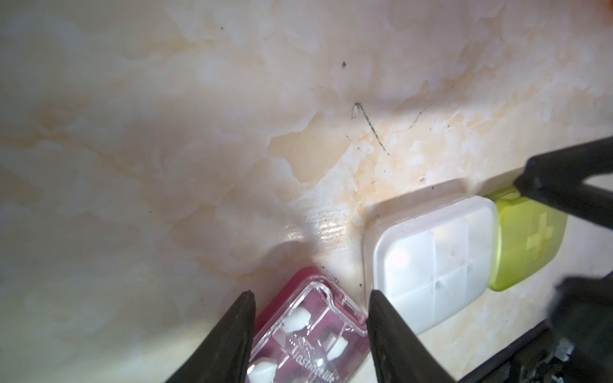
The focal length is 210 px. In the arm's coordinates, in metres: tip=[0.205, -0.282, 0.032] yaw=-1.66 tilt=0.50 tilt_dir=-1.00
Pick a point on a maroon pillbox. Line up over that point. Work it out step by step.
Maroon pillbox: pixel (285, 291)
Going straight down, the gripper lands at: (300, 296)
Gap right in the picture ≈ -0.005 m
Gap up in the picture ≈ 0.000 m
Picture right, in the arm's axes = (cos(yaw), sin(yaw)) = (cos(-1.66), sin(-1.66)) = (-0.089, -0.996)
Picture up, in the arm's axes = (-sin(yaw), cos(yaw)) = (0.996, -0.089)
Move = gap right × picture right + gap up × picture up = -0.005 × (-0.089, -0.996) + 0.000 × (0.996, -0.089) = (0.000, 0.005) m
New position = tip + move = (0.205, -0.282) + (0.000, 0.005) = (0.205, -0.277) m
Distance to move = √(0.000² + 0.005²) = 0.005 m
Lined up to begin with (within 0.02 m)? 0.005 < 0.02, so yes
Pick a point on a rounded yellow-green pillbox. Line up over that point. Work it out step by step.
Rounded yellow-green pillbox: pixel (518, 255)
Going straight down, the gripper lands at: (300, 296)
Gap right in the picture ≈ 0.169 m
Gap up in the picture ≈ -0.009 m, ignoring height (the point only appears above the landing spot because of the viewpoint)
Picture right, in the arm's axes = (cos(yaw), sin(yaw)) = (cos(-1.66), sin(-1.66)) = (-0.089, -0.996)
Picture up, in the arm's axes = (-sin(yaw), cos(yaw)) = (0.996, -0.089)
Move = gap right × picture right + gap up × picture up = 0.169 × (-0.089, -0.996) + (-0.009) × (0.996, -0.089) = (-0.024, -0.168) m
New position = tip + move = (0.205, -0.282) + (-0.024, -0.168) = (0.181, -0.450) m
Distance to move = √((-0.024)² + (-0.168)²) = 0.170 m
Lined up to begin with (within 0.02 m)? 0.170 ≥ 0.02, so no
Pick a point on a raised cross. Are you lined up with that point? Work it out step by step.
Raised cross: pixel (538, 236)
Going straight down, the gripper lands at: (300, 296)
Gap right in the picture ≈ 0.195 m
Gap up in the picture ≈ 0.000 m
Picture right, in the arm's axes = (cos(yaw), sin(yaw)) = (cos(-1.66), sin(-1.66)) = (-0.089, -0.996)
Picture up, in the arm's axes = (-sin(yaw), cos(yaw)) = (0.996, -0.089)
Move = gap right × picture right + gap up × picture up = 0.195 × (-0.089, -0.996) + 0.000 × (0.996, -0.089) = (-0.017, -0.194) m
New position = tip + move = (0.205, -0.282) + (-0.017, -0.194) = (0.188, -0.476) m
Distance to move = √((-0.017)² + (-0.194)²) = 0.195 m
Lined up (within 0.02 m)? 0.195 ≥ 0.02, so no
